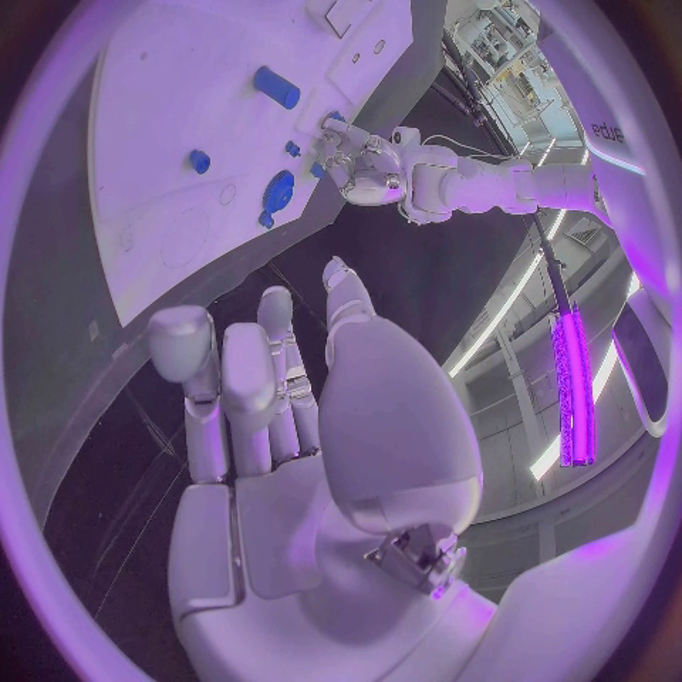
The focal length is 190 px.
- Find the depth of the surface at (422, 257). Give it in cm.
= 98.0
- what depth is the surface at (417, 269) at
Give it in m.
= 1.008
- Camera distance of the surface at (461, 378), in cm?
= 215.0
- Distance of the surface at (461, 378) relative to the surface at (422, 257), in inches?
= 71.1
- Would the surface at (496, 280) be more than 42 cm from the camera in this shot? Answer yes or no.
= yes
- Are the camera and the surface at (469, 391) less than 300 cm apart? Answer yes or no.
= yes
